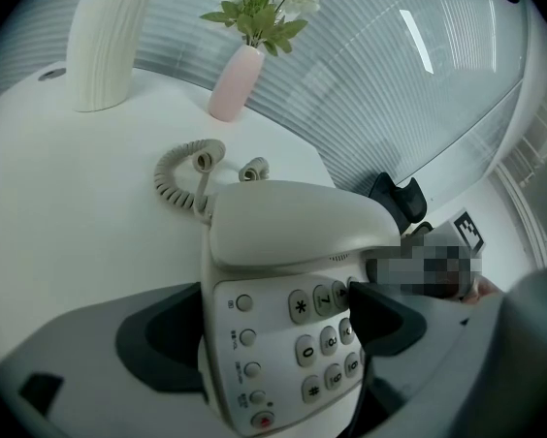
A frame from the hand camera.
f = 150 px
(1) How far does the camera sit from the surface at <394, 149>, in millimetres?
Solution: roughly 540 millimetres
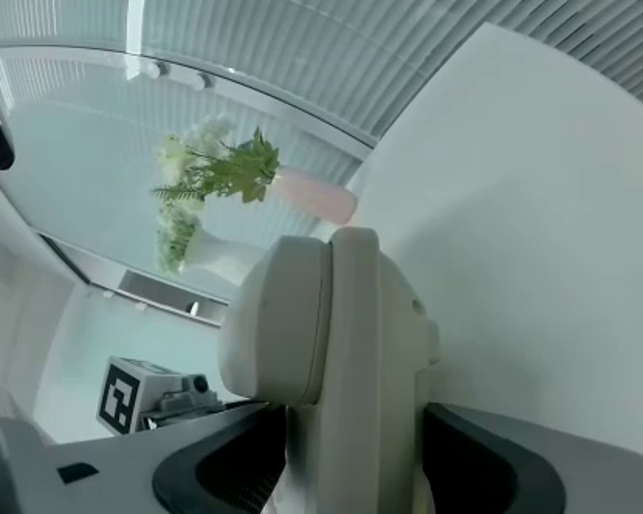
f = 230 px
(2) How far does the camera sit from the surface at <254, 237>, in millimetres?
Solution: roughly 669 millimetres
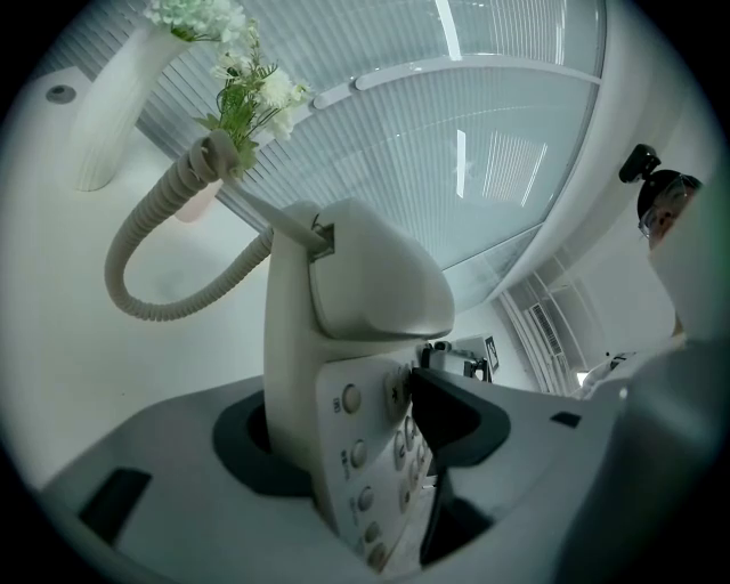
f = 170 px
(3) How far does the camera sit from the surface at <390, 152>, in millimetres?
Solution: roughly 398 millimetres
